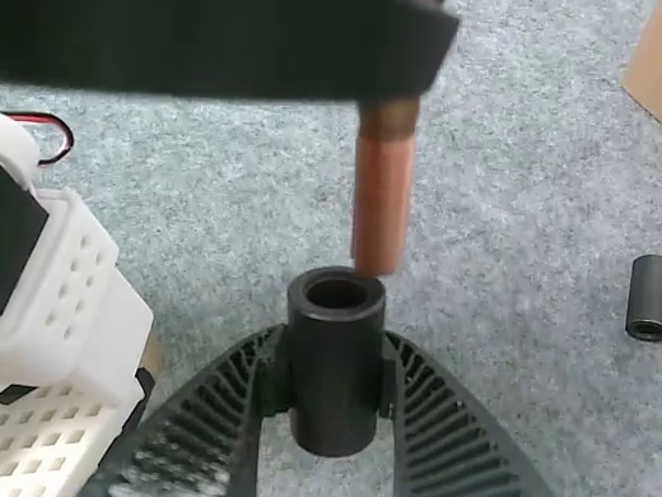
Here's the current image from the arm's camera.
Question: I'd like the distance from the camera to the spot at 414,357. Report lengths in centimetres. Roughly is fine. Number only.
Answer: 12

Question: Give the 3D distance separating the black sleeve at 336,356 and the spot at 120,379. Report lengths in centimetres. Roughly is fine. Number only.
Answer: 13

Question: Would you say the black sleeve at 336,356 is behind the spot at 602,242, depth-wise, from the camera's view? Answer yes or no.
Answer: no

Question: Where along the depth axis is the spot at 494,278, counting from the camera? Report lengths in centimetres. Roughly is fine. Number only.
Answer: 26

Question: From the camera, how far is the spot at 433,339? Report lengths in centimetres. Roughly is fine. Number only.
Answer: 25

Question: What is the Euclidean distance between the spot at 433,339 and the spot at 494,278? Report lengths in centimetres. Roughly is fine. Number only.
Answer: 4

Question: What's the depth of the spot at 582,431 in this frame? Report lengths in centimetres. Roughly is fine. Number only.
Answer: 23

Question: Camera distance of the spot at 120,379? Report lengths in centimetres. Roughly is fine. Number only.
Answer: 21

